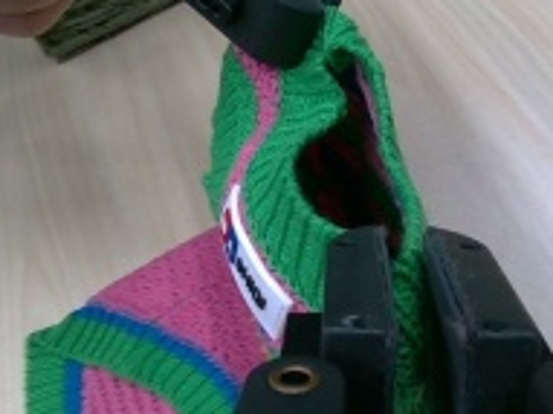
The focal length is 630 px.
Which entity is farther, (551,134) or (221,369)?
(551,134)

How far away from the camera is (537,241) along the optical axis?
22.2 cm

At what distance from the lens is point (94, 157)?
320 mm

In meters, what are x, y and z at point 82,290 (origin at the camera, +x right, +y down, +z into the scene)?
(-0.082, 0.036, 0.278)

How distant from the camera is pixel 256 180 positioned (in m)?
0.132

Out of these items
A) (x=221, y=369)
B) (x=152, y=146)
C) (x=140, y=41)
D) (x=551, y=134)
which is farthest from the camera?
(x=140, y=41)

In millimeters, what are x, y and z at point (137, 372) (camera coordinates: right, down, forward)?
(-49, 59, 227)

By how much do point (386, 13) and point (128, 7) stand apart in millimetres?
142

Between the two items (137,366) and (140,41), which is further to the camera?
(140,41)

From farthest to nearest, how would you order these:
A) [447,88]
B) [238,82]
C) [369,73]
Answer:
[447,88]
[238,82]
[369,73]

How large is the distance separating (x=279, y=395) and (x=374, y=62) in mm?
107

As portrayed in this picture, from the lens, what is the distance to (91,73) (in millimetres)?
357

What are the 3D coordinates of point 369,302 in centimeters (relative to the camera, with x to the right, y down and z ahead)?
(1.2, 1.2, 7.6)

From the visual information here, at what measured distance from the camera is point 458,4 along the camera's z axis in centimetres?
29.8

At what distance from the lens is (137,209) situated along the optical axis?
0.292 metres

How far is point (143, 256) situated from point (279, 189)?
164 millimetres

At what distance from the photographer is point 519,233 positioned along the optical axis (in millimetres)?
226

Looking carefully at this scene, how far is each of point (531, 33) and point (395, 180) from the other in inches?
7.44

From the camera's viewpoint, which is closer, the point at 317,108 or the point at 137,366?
the point at 317,108

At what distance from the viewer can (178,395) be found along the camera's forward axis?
0.216 meters

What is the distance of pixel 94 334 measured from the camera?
24.7 cm

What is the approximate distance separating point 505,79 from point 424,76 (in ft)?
0.117

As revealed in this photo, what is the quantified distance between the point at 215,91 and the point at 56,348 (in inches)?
5.59
